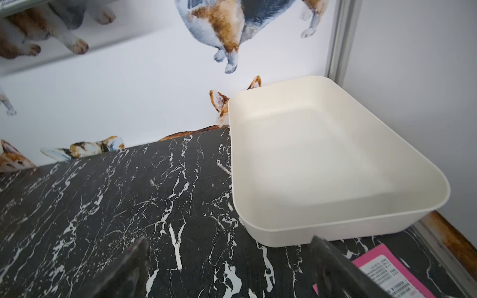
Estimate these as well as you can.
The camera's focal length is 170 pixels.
1. How far is the fingertip position from the cream tray at (288, 159)?
a. 28.0 cm
b. 14.8 cm
a. 28.0 cm
2. Please estimate the fingertips' distance from the pink leaflet at (384, 268).
a. 22.4 cm
b. 41.0 cm
a. 22.4 cm
